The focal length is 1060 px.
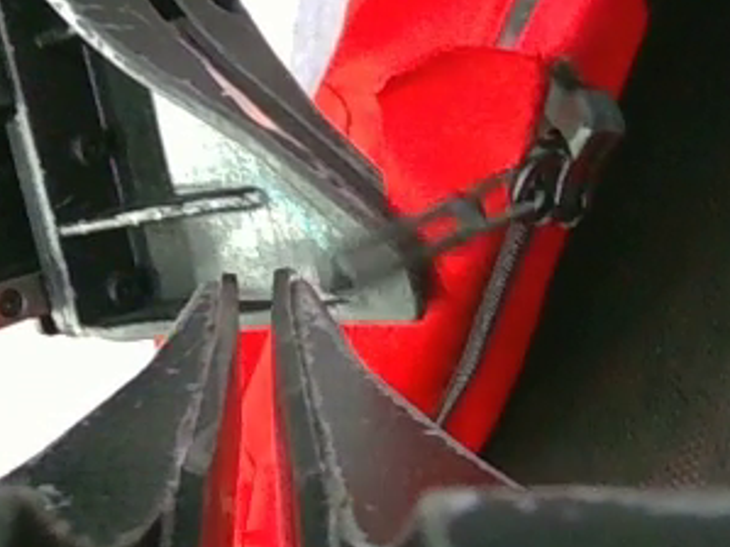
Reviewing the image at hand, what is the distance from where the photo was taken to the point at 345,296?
18.1cm

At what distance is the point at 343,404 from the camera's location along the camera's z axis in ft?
0.325

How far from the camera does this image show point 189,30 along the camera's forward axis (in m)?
0.202

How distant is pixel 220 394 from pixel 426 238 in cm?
7.5

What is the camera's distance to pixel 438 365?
271mm

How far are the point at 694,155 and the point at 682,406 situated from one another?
0.058 meters

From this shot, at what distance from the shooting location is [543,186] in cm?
14.5

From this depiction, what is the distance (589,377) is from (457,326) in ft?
0.142

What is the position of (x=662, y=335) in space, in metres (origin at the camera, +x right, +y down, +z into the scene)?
(0.069, 0.014, 0.257)

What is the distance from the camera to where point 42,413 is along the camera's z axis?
2.820ft

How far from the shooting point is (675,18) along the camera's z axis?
26.4cm

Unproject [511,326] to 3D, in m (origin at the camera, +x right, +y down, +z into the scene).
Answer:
(0.037, 0.013, 0.276)

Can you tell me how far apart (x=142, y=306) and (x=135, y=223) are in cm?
2.3

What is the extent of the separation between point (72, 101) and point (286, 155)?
5.6 centimetres

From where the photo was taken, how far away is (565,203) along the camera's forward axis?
14.7 cm

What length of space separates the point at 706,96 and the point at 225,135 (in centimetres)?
12.2

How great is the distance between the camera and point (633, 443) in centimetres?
26.4

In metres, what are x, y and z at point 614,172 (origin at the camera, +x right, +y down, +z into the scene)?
(0.065, -0.027, 0.285)
